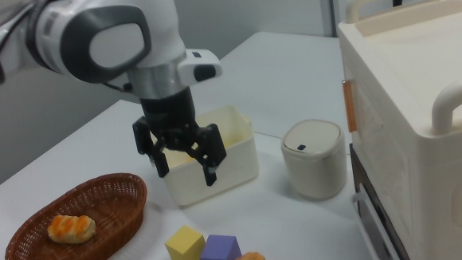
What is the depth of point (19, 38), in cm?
61.3
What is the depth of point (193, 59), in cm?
66.8
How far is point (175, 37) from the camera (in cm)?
64.9
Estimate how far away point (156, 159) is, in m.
0.780
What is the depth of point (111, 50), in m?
0.566
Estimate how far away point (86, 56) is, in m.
0.552
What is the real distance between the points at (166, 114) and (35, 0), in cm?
22.5
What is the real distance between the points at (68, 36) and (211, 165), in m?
0.289
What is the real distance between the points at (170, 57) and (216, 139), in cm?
14.2
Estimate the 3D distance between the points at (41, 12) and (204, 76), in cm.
22.3
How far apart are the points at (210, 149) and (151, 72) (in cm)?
14.4
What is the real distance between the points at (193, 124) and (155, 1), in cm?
19.2
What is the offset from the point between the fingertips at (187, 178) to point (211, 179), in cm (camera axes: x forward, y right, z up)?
-3.4, 4.1, 0.1
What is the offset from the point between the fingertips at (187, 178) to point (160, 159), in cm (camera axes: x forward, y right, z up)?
0.2, -4.4, 3.1
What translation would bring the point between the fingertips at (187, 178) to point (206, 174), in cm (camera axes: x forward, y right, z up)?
-4.2, 3.4, 1.1
